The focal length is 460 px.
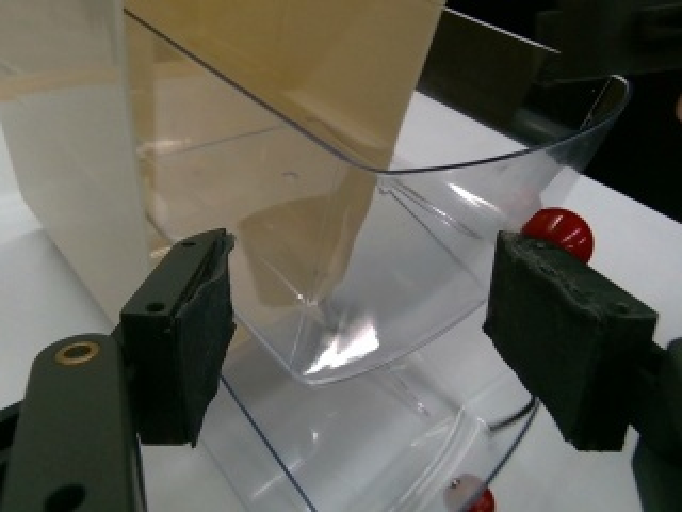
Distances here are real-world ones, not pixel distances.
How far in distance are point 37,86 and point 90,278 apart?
0.282 feet

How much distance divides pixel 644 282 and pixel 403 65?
0.283 metres

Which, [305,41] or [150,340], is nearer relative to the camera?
[150,340]

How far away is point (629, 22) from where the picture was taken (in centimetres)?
11.9

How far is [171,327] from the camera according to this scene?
0.228ft

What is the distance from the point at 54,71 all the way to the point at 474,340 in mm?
243

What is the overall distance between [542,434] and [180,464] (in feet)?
0.578

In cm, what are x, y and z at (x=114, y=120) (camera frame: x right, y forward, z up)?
(-6.0, 11.8, 3.6)

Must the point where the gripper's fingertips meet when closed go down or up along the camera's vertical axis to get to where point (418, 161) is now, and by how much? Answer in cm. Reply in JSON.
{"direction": "up", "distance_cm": 5.4}

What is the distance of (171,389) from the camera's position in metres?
0.071

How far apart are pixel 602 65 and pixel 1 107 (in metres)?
0.249

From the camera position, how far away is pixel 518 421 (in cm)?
24.2

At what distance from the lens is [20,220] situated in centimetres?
27.1

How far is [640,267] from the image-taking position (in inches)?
14.84

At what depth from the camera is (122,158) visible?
0.407ft

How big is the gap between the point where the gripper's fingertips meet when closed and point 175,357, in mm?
53

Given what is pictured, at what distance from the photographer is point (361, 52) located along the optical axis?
208 millimetres

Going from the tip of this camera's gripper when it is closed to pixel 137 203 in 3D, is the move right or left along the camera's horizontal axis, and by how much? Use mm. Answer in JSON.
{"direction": "left", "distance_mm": 62}

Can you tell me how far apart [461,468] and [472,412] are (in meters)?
0.032

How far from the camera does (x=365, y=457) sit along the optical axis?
0.209 meters

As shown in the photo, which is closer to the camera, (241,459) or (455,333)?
(241,459)

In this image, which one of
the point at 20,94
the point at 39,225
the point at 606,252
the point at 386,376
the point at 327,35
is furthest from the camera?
the point at 606,252

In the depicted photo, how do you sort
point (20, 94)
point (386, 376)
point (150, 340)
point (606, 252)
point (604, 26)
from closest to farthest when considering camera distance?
point (150, 340) < point (604, 26) < point (20, 94) < point (386, 376) < point (606, 252)

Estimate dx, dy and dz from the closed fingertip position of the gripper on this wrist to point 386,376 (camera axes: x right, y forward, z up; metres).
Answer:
(0.020, 0.130, -0.056)

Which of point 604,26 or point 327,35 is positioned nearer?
point 604,26

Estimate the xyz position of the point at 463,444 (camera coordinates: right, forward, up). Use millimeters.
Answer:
(58, 225, -91)

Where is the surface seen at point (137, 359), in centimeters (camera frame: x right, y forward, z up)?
(-3.1, 6.9, -1.6)
